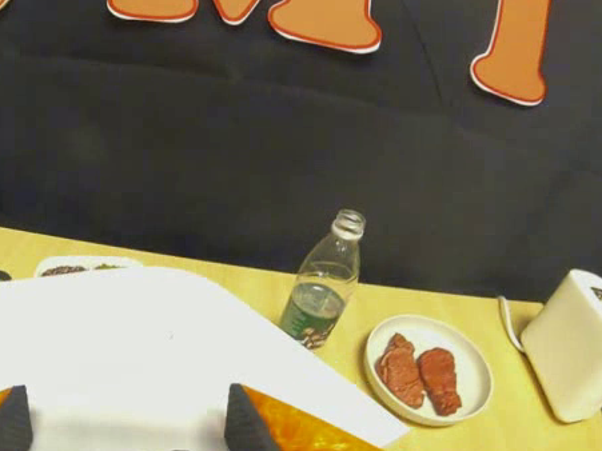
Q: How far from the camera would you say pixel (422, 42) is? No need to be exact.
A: 53 cm.
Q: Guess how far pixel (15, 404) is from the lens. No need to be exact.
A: 11 cm.
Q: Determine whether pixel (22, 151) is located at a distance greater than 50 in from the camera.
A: No.
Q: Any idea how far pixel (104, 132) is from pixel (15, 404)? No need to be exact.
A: 53 cm.
